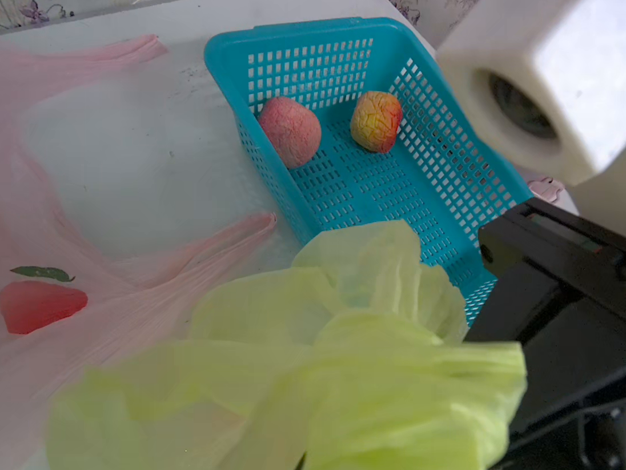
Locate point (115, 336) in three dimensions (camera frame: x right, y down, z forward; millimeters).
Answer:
(-155, 78, 350)

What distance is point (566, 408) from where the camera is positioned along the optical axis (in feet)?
0.27

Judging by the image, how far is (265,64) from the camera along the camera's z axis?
1.386ft

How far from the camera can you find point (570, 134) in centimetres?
5.8

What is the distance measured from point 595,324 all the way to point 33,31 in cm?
57.6

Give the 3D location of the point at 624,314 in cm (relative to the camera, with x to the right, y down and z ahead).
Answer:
(7.9, 1.9, 8.3)

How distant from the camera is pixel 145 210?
1.332ft

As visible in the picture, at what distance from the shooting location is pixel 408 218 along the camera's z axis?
1.551 ft

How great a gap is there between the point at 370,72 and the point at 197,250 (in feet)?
1.00

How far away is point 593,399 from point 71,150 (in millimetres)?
456

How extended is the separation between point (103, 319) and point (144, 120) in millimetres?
204

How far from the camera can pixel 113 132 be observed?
1.437ft

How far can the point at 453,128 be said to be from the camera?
45.7 centimetres

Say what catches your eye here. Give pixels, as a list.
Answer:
- knot (368, 378)

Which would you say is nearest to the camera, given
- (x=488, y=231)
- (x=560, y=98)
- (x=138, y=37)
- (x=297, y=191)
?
(x=560, y=98)

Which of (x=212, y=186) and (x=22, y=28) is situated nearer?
(x=212, y=186)

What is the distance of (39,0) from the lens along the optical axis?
490mm

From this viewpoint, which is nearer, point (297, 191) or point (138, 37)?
point (297, 191)
